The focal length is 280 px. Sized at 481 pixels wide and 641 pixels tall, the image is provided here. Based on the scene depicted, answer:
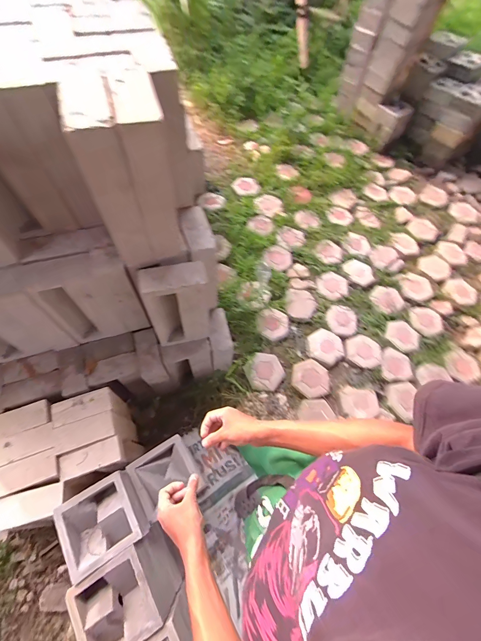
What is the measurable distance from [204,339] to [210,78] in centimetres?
224.0

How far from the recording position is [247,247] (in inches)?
72.89

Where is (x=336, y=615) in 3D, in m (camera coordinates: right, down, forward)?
(0.067, 0.206, 0.198)

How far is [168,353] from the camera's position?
1.152 m

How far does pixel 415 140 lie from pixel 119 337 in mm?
2509

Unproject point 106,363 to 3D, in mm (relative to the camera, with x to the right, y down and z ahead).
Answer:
(-528, 170, 1116)

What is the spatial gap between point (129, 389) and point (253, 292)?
2.587ft

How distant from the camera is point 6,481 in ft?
3.042

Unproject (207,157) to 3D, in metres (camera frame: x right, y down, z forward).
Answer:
(-0.261, -1.282, 2.240)

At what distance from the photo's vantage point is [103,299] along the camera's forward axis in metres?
1.010

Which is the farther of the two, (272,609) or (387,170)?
(387,170)

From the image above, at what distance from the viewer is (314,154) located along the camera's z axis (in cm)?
215.1

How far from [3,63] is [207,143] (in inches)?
72.31

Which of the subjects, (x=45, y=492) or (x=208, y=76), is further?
(x=208, y=76)

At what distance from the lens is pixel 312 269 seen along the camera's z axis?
71.83 inches

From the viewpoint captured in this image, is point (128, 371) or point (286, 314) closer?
point (128, 371)

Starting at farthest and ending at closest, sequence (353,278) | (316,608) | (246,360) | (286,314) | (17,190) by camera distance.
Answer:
(353,278), (286,314), (246,360), (17,190), (316,608)

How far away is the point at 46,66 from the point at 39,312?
0.659 metres

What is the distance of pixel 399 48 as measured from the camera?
1.714 metres

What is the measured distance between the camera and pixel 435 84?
1945 millimetres

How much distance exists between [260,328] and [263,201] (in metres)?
0.965

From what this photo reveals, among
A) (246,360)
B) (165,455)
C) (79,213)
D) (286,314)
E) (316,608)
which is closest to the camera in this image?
(316,608)

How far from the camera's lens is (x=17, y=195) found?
2.567ft
